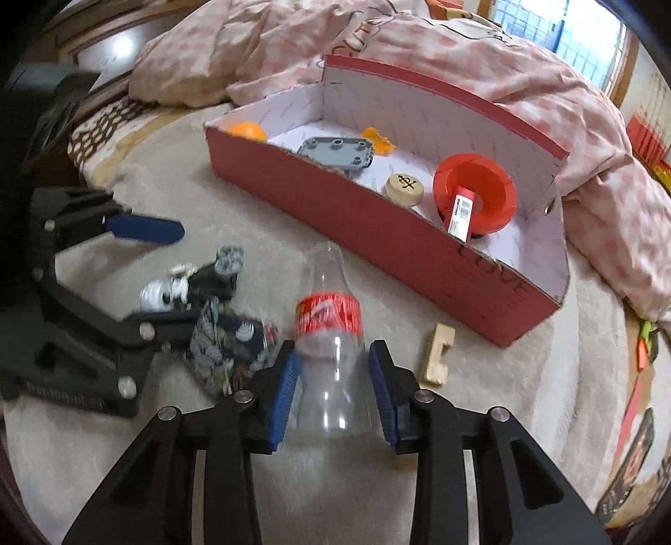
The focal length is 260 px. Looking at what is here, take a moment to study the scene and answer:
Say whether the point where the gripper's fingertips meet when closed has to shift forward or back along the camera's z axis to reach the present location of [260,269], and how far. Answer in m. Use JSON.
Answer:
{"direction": "forward", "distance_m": 0.021}

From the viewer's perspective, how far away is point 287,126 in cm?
24.8

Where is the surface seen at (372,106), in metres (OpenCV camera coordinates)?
(0.040, -0.192, 0.233)

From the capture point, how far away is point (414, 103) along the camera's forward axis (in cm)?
20.5

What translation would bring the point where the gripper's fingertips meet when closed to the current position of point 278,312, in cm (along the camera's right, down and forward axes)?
(-3.2, -2.0, 0.7)

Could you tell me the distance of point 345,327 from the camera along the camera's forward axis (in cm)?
10.2

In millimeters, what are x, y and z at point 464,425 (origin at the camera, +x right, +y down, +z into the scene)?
(39, 44, 62)

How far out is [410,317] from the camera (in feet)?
0.460

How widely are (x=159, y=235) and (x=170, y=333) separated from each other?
8.9 cm

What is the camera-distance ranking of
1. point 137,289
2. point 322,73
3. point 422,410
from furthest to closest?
point 322,73
point 137,289
point 422,410

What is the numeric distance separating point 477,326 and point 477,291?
2.9 cm

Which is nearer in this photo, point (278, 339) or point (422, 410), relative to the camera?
point (422, 410)

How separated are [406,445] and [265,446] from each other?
4.0 centimetres

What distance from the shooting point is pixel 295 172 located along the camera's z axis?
14.2 centimetres

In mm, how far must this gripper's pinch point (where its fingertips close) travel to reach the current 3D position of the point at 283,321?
33

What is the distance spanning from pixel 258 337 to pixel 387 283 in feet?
0.271

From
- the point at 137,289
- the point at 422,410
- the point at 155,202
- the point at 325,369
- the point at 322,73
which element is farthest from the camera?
the point at 322,73

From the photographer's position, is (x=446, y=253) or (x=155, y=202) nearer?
(x=446, y=253)

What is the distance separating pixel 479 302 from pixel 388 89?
0.747ft

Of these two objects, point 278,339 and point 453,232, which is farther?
point 453,232

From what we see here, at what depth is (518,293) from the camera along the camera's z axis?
10.3 cm

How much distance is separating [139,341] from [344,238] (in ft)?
0.410

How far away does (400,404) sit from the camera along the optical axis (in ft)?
0.234

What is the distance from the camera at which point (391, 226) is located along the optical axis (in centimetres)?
12.7

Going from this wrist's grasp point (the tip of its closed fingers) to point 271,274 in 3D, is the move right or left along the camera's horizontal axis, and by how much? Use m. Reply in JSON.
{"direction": "left", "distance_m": 0.039}

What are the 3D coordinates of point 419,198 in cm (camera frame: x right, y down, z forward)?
(6.5, -6.5, 18.6)

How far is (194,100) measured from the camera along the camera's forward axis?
31.4 centimetres
